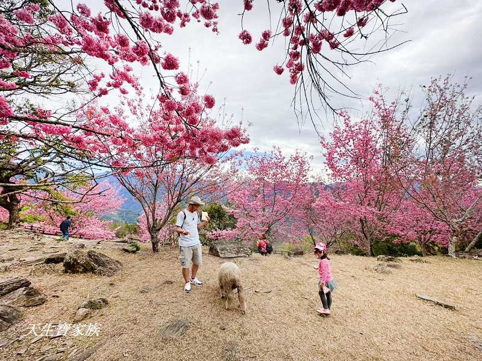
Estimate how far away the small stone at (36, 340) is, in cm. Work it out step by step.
Edges: (29, 343), (43, 336)
Real span ≈ 21.2 cm
Span in the image = √((43 - 29)² + (343 - 336)²) = 16 px
Focal length ≈ 190 px
Depth = focal length × real span / span in the image = 190 × 21.2 / 16 = 251.8 cm
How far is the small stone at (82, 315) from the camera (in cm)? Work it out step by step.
Edges: (73, 320), (90, 310)
Real span ≈ 31.2 cm
Span in the image = √((90 - 73)² + (320 - 310)²) = 20 px
Depth = focal length × real span / span in the image = 190 × 31.2 / 20 = 296.4 cm
